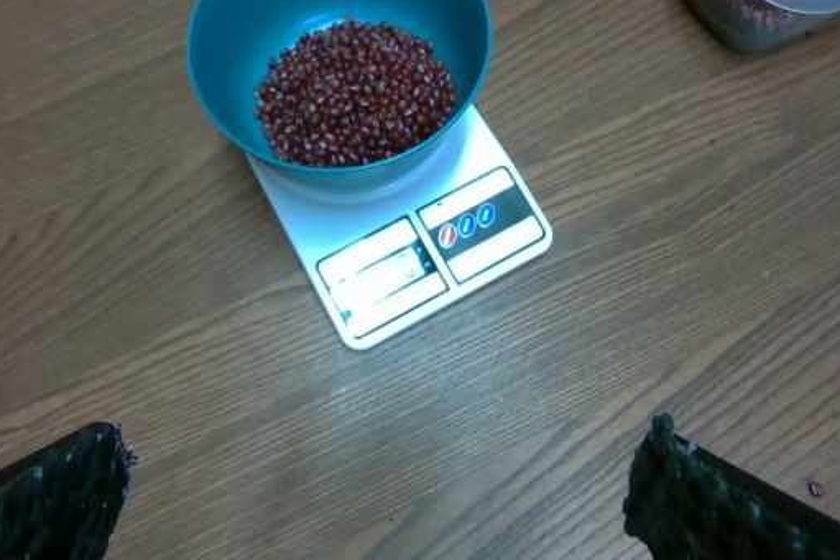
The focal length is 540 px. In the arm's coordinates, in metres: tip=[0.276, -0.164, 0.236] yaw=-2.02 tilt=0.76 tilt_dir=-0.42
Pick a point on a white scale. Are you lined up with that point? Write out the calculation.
White scale: at (405, 242)
Going straight down, the gripper lands at: (392, 441)
Gap right in the picture ≈ 0.008 m
Gap up in the picture ≈ 0.122 m
Picture right, in the arm's axes = (cos(yaw), sin(yaw)) = (cos(-2.02), sin(-2.02)) = (-0.434, -0.901)
Picture up, in the arm's axes = (-sin(yaw), cos(yaw)) = (0.901, -0.434)
Move = gap right × picture right + gap up × picture up = 0.008 × (-0.434, -0.901) + 0.122 × (0.901, -0.434) = (0.106, -0.060) m
Target = tip + move = (0.276, -0.164) + (0.106, -0.060) = (0.382, -0.224) m
Distance to move = √(0.106² + (-0.060)²) = 0.122 m
Lined up (within 0.02 m)? 0.122 ≥ 0.02, so no
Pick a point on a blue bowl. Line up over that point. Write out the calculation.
Blue bowl: at (262, 4)
Going straight down, the gripper lands at: (392, 441)
Gap right in the picture ≈ -0.083 m
Gap up in the picture ≈ 0.261 m
Picture right, in the arm's axes = (cos(yaw), sin(yaw)) = (cos(-2.02), sin(-2.02)) = (-0.434, -0.901)
Picture up, in the arm's axes = (-sin(yaw), cos(yaw)) = (0.901, -0.434)
Move = gap right × picture right + gap up × picture up = -0.083 × (-0.434, -0.901) + 0.261 × (0.901, -0.434) = (0.271, -0.038) m
Target = tip + move = (0.276, -0.164) + (0.271, -0.038) = (0.547, -0.202) m
Distance to move = √(0.271² + (-0.038)²) = 0.274 m
Lined up to begin with (within 0.02 m)? 0.274 ≥ 0.02, so no
